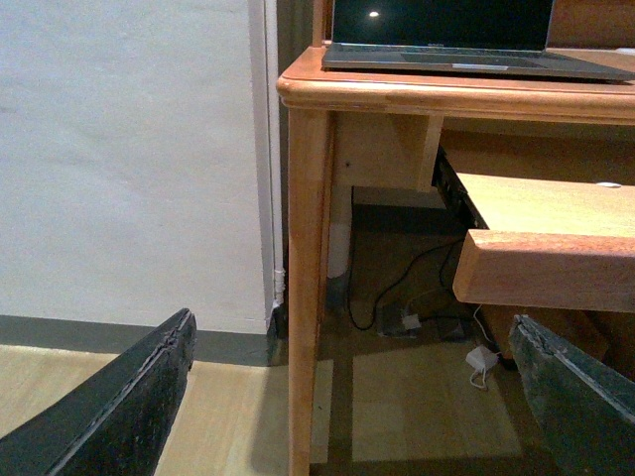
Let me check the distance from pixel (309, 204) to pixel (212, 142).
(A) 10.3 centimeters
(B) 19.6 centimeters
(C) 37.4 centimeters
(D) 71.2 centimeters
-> (C) 37.4 centimeters
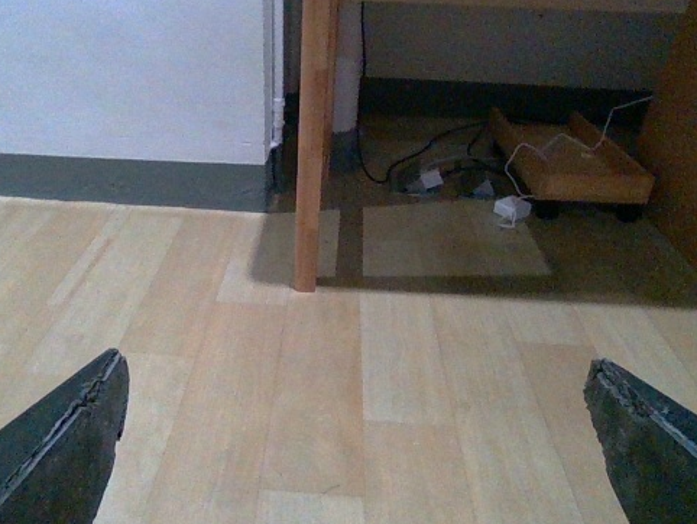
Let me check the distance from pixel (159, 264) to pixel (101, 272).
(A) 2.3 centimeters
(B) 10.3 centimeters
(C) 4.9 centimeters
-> (B) 10.3 centimeters
